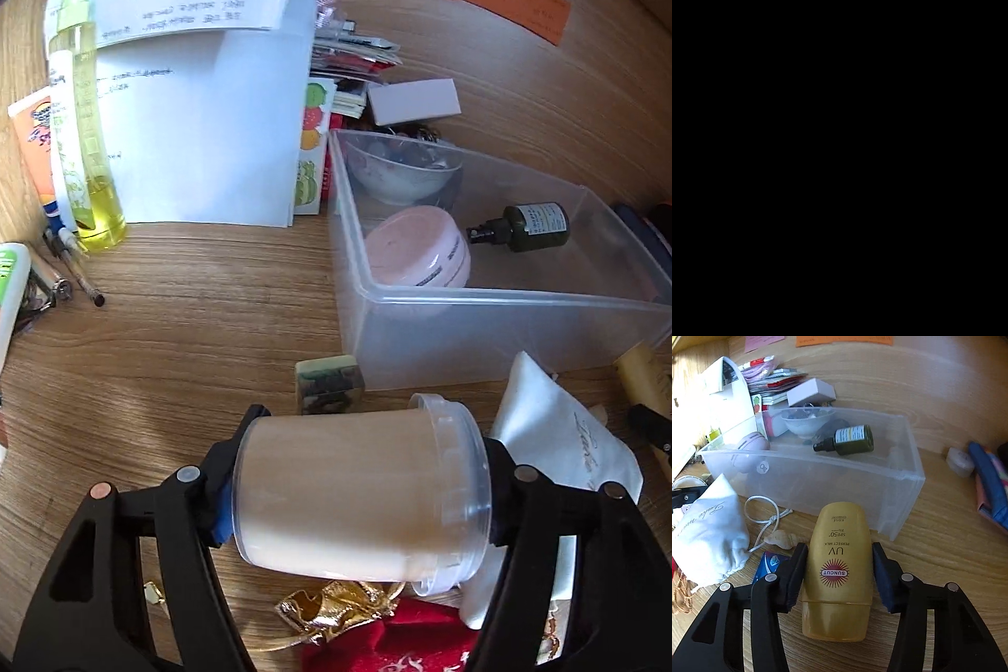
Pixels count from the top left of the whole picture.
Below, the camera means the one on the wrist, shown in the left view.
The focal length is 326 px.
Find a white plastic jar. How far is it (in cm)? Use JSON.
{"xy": [359, 501], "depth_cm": 7.1}
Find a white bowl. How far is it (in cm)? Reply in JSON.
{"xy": [401, 171], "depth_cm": 22.4}
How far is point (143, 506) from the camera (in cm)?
6.4
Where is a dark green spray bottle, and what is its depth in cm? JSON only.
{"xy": [528, 229], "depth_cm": 22.7}
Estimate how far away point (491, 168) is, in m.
0.22
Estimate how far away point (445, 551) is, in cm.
6.3
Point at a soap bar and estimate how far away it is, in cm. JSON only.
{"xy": [329, 382], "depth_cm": 12.5}
